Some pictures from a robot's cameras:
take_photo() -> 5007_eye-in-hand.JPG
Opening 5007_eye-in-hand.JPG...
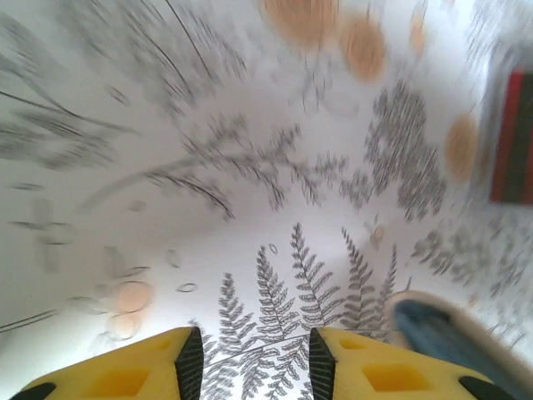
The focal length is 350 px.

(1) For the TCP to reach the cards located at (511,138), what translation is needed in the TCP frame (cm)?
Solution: right: 16.3 / up: 2.0 / forward: 14.9
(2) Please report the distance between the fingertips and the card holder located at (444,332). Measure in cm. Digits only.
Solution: 7.9
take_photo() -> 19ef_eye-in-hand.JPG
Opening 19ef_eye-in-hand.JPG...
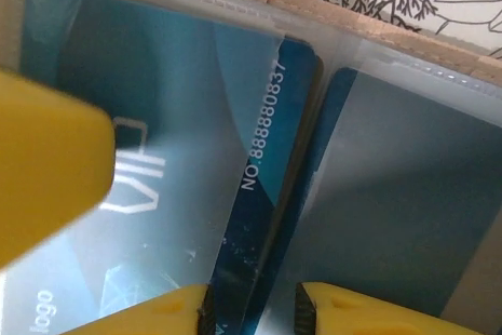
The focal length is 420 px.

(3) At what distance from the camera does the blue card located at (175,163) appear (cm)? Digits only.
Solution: 8.7
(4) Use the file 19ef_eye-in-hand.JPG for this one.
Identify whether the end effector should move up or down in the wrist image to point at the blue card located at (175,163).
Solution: up
